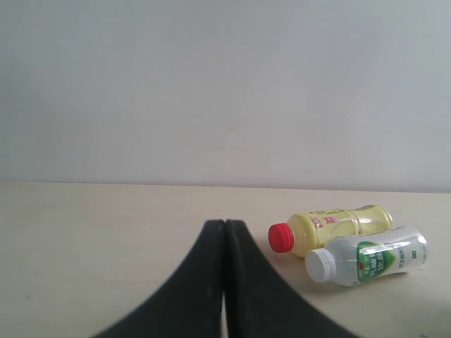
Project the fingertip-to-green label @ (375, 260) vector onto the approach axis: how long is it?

11 inches.

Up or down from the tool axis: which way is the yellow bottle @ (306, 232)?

Down.

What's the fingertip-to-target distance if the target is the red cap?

15 inches.

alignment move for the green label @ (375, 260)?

8 inches to the right; 8 inches down.

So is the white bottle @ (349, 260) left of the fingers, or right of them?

Right.

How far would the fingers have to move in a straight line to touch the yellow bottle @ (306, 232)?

16 inches.

